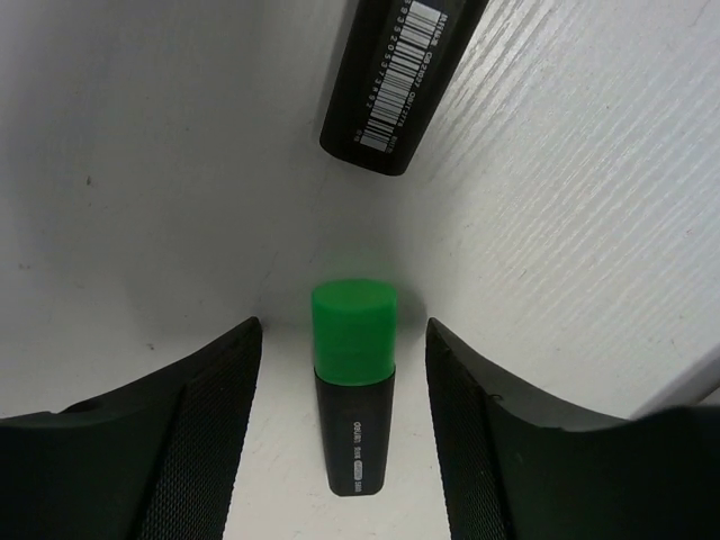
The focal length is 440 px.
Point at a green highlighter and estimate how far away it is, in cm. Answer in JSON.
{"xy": [353, 309], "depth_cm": 12.9}
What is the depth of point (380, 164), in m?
0.111
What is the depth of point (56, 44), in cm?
10.2
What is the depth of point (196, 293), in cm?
14.1
